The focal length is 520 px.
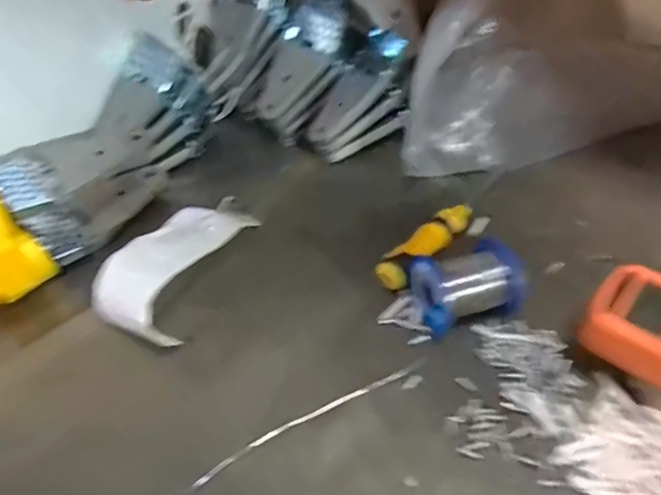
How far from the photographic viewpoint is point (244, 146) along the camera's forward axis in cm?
61.1

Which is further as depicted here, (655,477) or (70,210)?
(70,210)

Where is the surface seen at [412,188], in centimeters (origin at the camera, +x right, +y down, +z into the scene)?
(8.6, -6.2, 53.9)

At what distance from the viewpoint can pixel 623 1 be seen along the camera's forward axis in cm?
63.9

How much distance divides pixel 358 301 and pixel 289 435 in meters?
0.126

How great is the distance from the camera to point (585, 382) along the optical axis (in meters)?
0.373

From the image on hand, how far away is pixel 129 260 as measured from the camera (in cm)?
41.3

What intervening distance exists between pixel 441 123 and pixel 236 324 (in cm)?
28.3

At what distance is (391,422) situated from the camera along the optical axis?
365 millimetres

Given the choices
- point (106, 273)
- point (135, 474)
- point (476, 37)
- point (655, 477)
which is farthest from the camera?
point (476, 37)

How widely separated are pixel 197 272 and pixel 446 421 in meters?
0.257

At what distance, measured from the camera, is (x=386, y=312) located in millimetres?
431

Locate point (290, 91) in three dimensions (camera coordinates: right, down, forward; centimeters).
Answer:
(-4.4, -17.5, 57.8)

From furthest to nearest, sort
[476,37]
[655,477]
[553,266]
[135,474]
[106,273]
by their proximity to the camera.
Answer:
[476,37]
[553,266]
[106,273]
[135,474]
[655,477]

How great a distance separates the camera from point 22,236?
448 mm

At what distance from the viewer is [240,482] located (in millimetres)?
341

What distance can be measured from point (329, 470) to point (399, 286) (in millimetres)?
161

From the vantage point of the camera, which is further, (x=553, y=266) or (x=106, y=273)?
(x=553, y=266)

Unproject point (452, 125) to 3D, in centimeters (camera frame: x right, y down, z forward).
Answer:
(12.4, -12.4, 52.6)

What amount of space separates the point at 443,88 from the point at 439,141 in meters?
0.052

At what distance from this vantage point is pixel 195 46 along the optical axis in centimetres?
56.6

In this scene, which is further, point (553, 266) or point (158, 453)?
point (553, 266)

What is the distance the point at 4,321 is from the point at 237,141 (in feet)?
0.990
